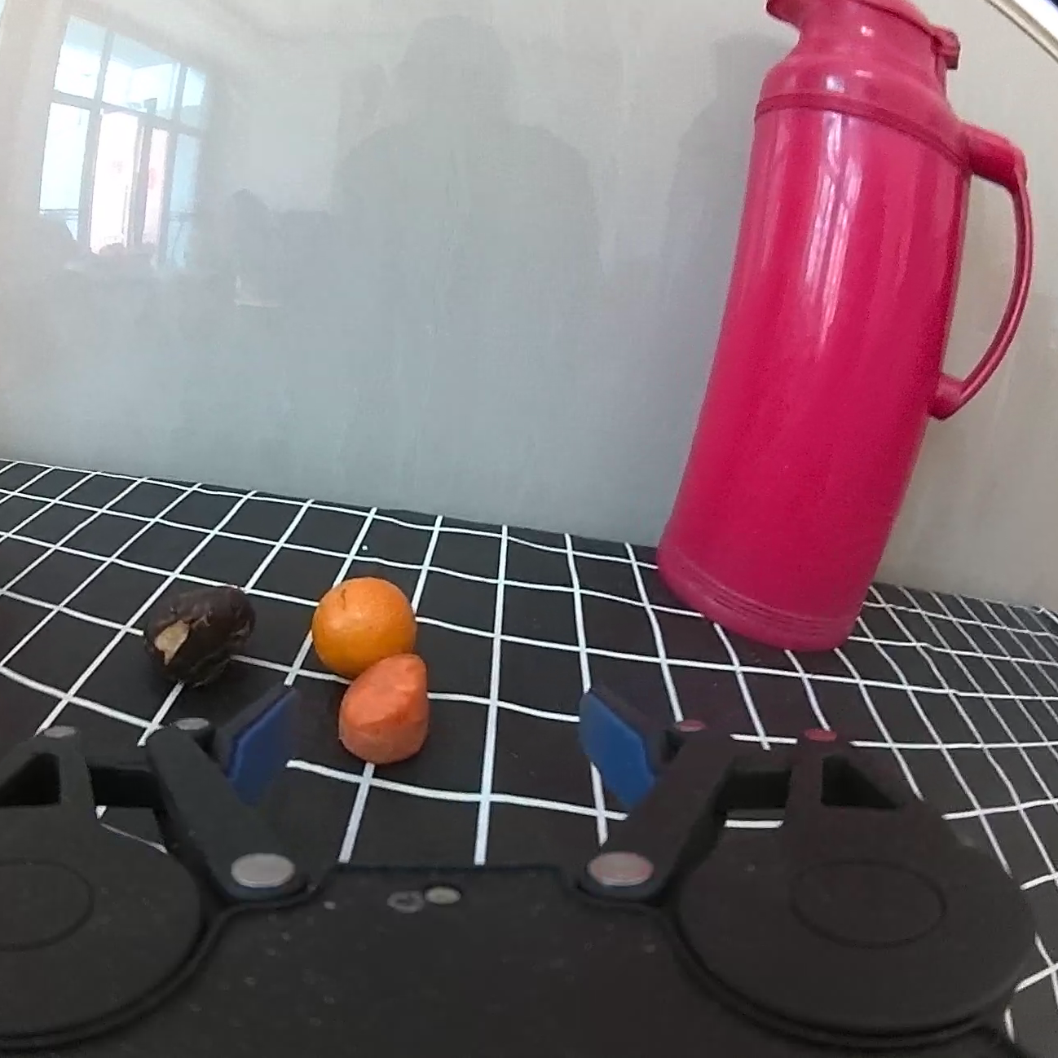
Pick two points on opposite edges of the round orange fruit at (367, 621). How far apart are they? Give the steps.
True size ≈ 3.8 cm
Endpoints: (314, 646), (409, 602)
Size in the image = √((409 − 314)² + (646 − 602)²) = 105 px
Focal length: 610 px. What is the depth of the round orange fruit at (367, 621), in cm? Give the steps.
Distance from the camera = focal length × true size ÷ size in the image = 610 × 3.8 ÷ 105 = 22.1 cm
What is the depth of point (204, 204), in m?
0.32
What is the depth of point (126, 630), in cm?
23.0
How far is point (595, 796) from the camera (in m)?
0.19
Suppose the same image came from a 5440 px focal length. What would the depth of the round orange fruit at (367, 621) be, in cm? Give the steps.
Distance from the camera = focal length × true size ÷ size in the image = 5440 × 3.8 ÷ 105 = 196.9 cm
